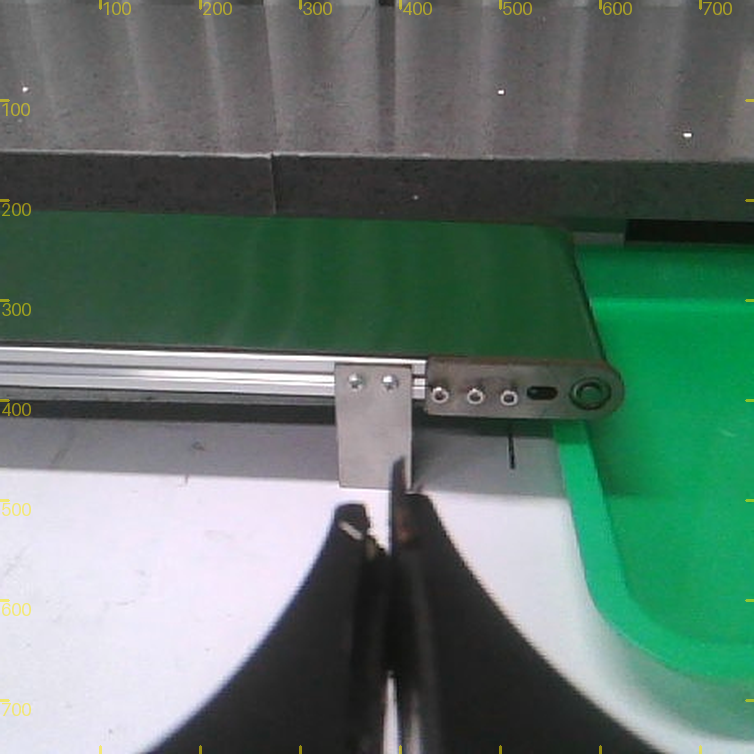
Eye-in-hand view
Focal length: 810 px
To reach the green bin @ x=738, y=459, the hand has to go right.
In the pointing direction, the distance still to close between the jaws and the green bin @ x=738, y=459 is 24.5cm.
